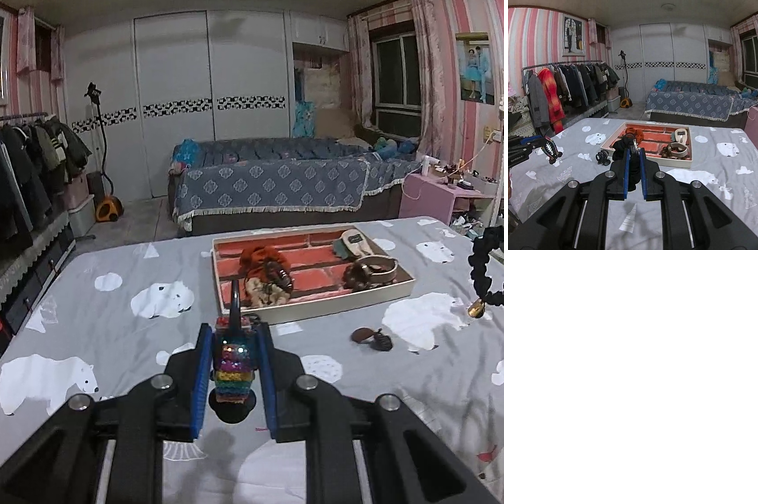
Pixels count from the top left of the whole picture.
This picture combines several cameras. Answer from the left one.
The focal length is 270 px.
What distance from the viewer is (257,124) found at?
333.8 centimetres

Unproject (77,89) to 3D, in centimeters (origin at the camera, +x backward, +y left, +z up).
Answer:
(-250.0, 216.6, 210.9)

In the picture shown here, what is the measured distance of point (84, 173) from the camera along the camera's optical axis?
8.725ft

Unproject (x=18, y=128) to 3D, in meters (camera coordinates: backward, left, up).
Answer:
(-1.173, 1.521, 0.841)

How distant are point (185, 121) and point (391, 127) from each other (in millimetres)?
2652

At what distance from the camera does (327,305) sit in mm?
391

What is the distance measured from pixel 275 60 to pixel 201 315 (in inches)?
144.20

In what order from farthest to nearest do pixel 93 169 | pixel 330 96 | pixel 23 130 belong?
1. pixel 330 96
2. pixel 93 169
3. pixel 23 130

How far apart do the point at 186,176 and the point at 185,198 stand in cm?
12.9

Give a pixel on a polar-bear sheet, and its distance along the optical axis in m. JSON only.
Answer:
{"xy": [63, 305], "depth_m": 0.410}

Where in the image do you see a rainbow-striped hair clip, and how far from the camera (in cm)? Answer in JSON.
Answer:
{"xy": [231, 376], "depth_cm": 9.8}

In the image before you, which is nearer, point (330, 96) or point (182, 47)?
point (182, 47)

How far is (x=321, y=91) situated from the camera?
333.5 centimetres

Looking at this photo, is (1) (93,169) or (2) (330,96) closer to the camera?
(1) (93,169)

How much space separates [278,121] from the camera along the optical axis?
3.371m

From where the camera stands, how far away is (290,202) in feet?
5.649

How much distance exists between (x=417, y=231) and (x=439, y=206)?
4.262ft

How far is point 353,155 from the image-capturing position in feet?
8.521

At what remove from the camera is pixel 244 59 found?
9.437 feet
